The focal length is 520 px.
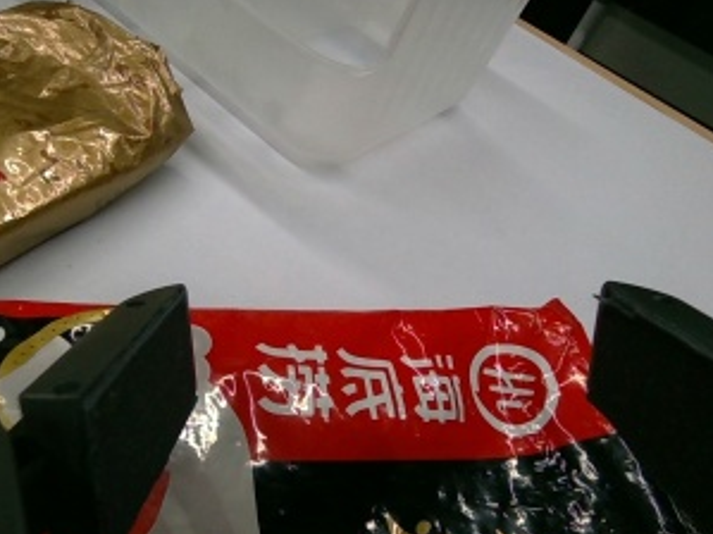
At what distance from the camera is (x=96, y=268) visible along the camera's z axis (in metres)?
0.164

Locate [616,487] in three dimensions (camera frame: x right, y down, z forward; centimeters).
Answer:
(6.7, 5.7, 13.3)

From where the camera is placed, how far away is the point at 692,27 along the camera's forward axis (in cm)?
144.3

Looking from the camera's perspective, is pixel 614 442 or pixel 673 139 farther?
pixel 673 139

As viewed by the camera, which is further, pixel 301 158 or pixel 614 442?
pixel 301 158

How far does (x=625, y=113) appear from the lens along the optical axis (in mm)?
349

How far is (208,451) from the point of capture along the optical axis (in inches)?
4.10

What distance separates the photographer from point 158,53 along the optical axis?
0.187 m

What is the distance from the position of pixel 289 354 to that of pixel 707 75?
1718mm

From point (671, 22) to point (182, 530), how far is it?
5.887 ft

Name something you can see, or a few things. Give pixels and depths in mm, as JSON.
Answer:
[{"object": "red packet", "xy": [380, 392], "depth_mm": 128}]

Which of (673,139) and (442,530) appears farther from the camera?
(673,139)

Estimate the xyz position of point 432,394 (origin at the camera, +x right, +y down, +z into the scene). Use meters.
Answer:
(0.020, 0.033, 0.135)

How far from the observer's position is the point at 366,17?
1.014 ft

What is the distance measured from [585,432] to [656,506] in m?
0.023

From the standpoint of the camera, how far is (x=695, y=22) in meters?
1.439

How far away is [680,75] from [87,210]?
1.712 metres

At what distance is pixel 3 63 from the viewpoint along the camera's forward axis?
16.6 cm
